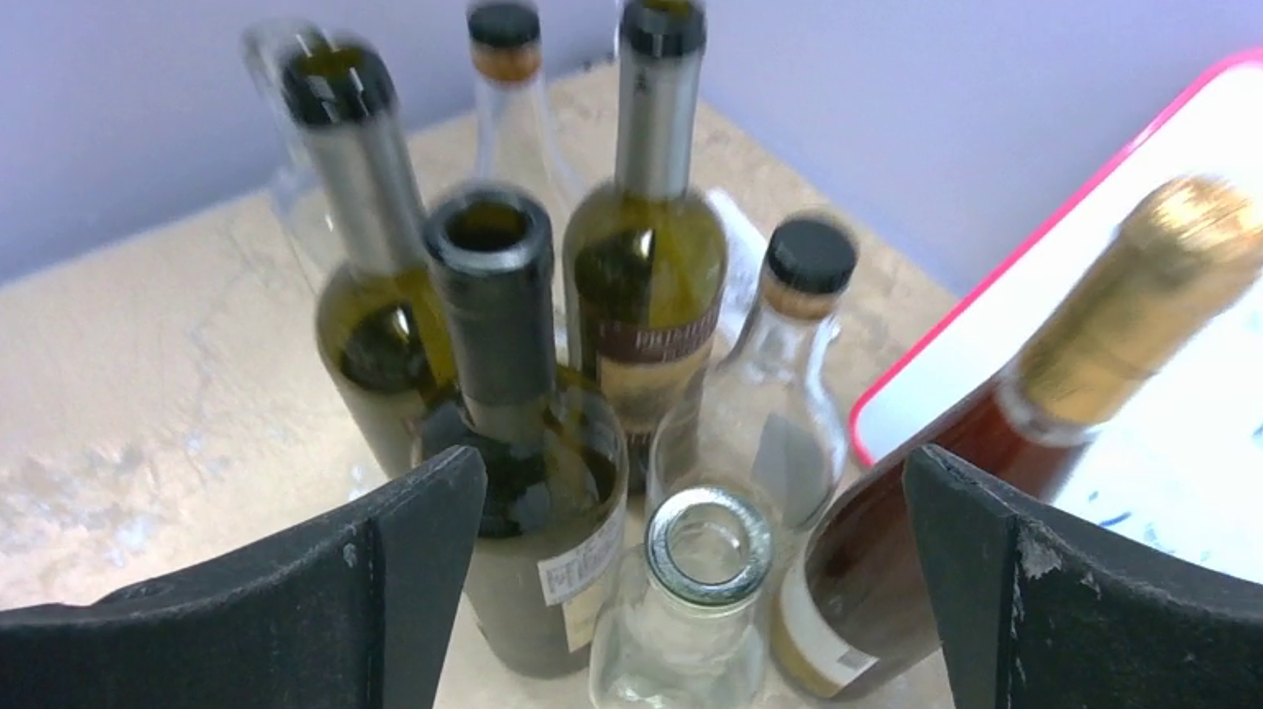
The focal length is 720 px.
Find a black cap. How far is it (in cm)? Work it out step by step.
Position in the image: (661, 15)
Edges: (620, 23), (705, 23)
Size in the image = 705 − 620 = 85 px
True size ≈ 2.8 cm
Distance = focal length × true size ÷ size in the image = 720 × 2.8 ÷ 85 = 23.7 cm
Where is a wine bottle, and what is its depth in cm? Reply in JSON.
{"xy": [1178, 268], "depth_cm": 14.6}
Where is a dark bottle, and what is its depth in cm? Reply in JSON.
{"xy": [531, 412], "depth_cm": 21.3}
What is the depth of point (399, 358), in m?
0.262
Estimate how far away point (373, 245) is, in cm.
23.1
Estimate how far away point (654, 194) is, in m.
0.274
